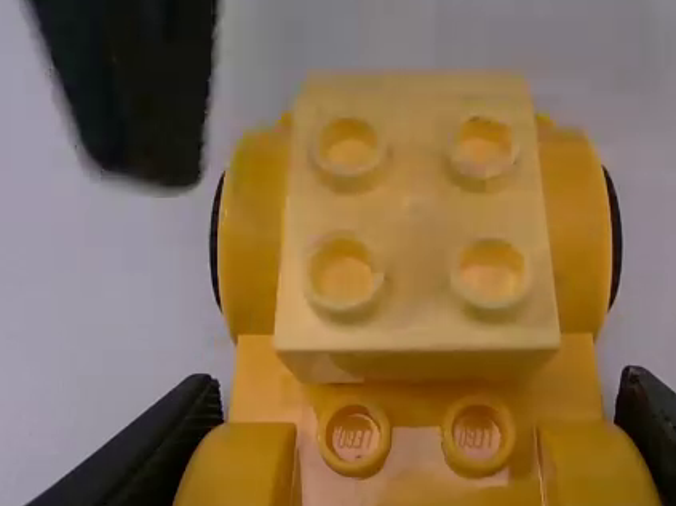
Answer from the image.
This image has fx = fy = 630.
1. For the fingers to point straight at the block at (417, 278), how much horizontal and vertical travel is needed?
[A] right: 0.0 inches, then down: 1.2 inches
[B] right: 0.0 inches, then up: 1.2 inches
B
